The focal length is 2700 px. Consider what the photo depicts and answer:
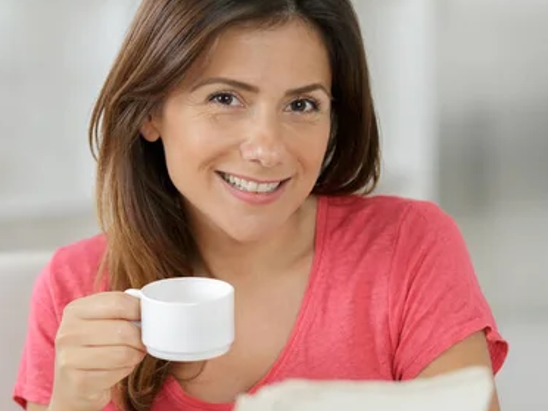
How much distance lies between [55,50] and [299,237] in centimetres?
283

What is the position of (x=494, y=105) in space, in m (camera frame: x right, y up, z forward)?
(0.57, 0.26, 7.03)

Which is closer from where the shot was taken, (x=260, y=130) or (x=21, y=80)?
(x=260, y=130)

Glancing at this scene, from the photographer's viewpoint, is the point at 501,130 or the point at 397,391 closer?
the point at 397,391

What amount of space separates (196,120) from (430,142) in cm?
374

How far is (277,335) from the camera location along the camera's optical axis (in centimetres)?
294

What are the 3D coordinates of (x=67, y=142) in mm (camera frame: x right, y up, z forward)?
(-449, 137, 5857)

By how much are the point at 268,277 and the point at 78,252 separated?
0.74 ft

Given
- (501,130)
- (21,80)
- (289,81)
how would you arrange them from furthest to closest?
(501,130) > (21,80) > (289,81)

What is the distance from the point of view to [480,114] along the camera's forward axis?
7015 mm

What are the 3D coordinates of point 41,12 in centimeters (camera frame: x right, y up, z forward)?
(-50, 42, 582)

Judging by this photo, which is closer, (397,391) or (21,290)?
(397,391)

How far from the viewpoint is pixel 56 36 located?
5.84m

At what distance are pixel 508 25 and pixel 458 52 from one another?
156 mm

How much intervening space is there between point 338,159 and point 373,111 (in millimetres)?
87

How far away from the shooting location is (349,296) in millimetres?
2933

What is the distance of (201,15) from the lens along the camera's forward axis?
2.73 meters

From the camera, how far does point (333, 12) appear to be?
2.89 meters

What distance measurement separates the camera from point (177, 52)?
2751mm

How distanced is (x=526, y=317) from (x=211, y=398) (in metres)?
4.51

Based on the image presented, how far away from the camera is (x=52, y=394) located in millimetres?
2785

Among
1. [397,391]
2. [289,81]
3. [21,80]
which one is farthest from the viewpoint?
[21,80]

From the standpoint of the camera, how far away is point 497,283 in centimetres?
728
